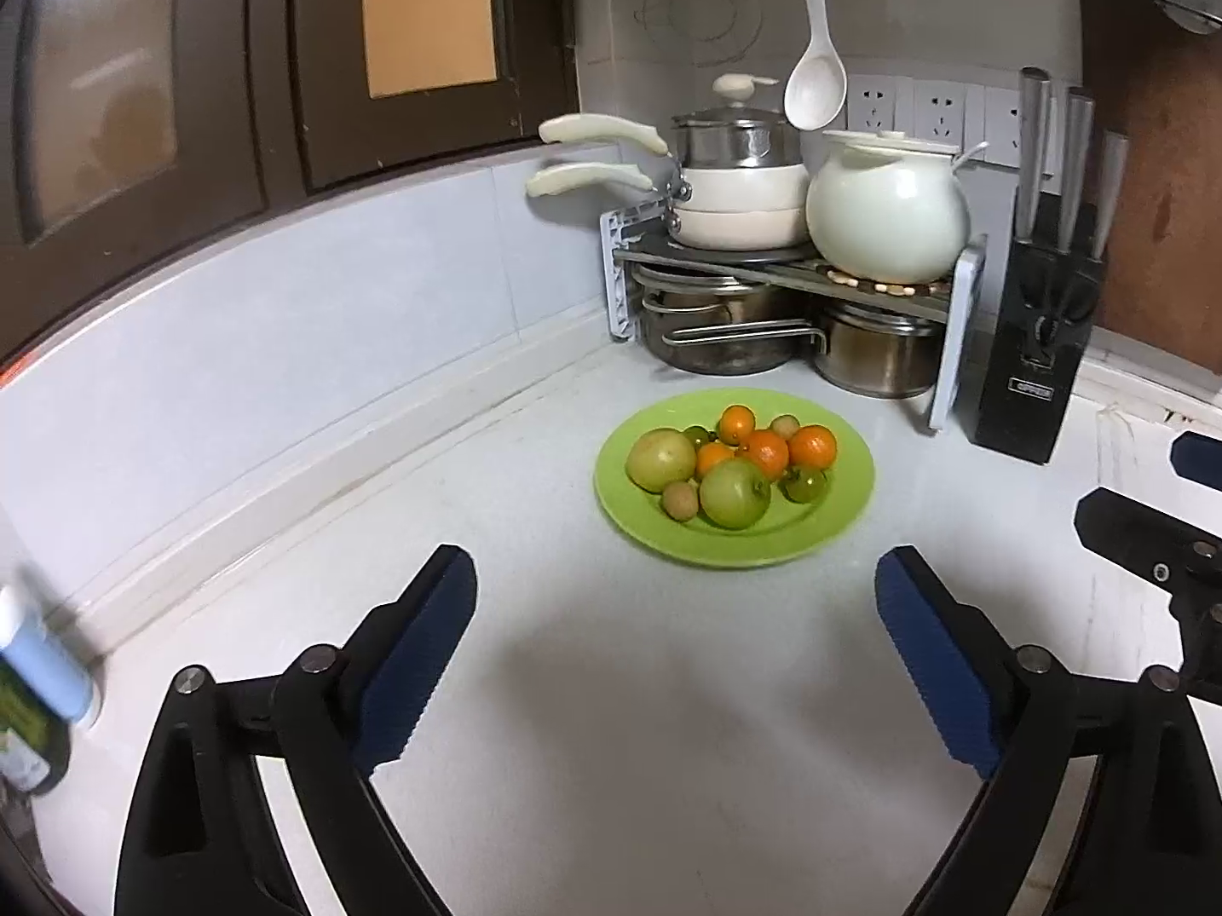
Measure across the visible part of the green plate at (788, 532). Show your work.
True span ≈ 21.6 cm
Edge pixels: (595, 472), (873, 483)
Span in the image = √((873 - 595)² + (483 - 472)²) = 278 px
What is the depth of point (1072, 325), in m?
0.327
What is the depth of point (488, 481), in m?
0.435
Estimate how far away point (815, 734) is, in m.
0.233
